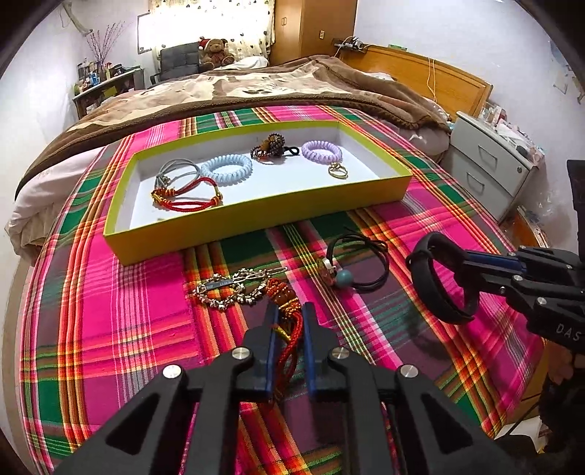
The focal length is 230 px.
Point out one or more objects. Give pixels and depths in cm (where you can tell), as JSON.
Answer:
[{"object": "red-orange cord bracelet", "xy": [289, 329]}, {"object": "beaded tie", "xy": [271, 146]}, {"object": "gold ring", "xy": [337, 171]}, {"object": "teal bead", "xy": [344, 279], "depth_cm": 14.1}, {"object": "blue coil band", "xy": [227, 168]}, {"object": "purple coil band", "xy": [322, 150]}]

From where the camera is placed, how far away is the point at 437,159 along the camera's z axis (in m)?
0.773

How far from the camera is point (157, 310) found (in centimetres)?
12.6

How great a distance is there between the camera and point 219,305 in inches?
5.28

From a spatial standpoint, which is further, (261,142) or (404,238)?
(261,142)

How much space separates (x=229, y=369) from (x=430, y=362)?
0.409 feet

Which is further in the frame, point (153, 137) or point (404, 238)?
point (153, 137)

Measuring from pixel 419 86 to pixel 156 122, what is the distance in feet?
4.898

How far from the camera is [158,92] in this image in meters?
0.855

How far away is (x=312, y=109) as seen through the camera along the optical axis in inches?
15.74

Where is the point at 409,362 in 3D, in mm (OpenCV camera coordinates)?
(75, 69, 113)

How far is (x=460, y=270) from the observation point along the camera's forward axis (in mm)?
122

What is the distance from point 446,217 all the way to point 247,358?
0.825 ft

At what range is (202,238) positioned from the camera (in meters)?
0.156

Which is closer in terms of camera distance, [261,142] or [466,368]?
[466,368]

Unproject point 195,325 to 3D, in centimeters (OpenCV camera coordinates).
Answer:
(-5.7, 4.5, 12.4)

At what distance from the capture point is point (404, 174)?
203mm

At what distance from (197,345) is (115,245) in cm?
9.2
